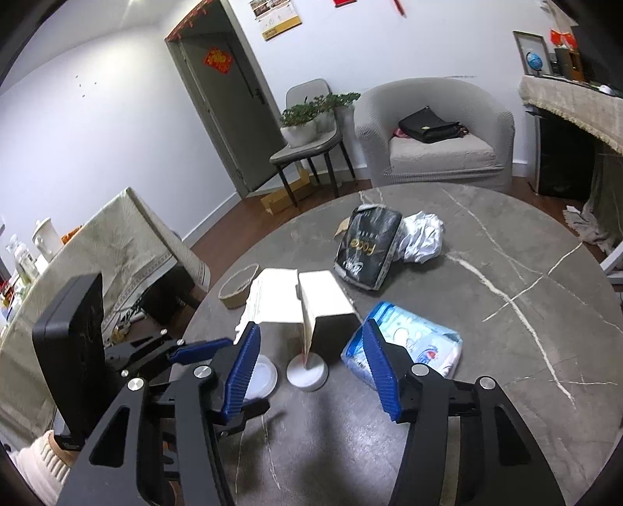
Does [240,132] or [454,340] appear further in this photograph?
[240,132]

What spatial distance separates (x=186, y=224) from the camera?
192.8 cm

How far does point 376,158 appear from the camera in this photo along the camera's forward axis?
35.23 inches

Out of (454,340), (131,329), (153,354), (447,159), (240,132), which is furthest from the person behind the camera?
(240,132)

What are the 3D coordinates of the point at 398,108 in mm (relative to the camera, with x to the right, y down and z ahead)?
(494, -867, 1073)

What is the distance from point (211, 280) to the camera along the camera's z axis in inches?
54.32

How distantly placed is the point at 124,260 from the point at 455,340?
75.9 centimetres

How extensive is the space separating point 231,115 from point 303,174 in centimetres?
119.9

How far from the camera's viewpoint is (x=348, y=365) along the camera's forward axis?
0.517ft

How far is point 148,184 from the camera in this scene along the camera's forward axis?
156.0cm

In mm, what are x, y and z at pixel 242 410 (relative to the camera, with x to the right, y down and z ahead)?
(-44, 96, 129)

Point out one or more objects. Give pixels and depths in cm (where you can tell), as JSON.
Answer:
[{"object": "foil ball", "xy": [423, 234], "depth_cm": 19.6}, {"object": "grey armchair", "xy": [441, 156], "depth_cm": 78.8}, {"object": "cloth-covered table", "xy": [117, 249], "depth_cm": 51.7}, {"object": "plant", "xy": [299, 116], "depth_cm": 113.0}, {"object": "blue tissue pack", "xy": [407, 343]}, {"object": "white cap", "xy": [308, 374], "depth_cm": 16.1}]

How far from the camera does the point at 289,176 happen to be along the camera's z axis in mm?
2409

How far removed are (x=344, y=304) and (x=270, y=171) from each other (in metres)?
2.761

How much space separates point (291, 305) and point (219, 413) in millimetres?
100

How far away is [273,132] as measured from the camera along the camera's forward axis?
2599 mm

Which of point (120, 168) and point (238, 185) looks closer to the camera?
point (120, 168)

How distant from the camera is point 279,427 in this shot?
142 millimetres
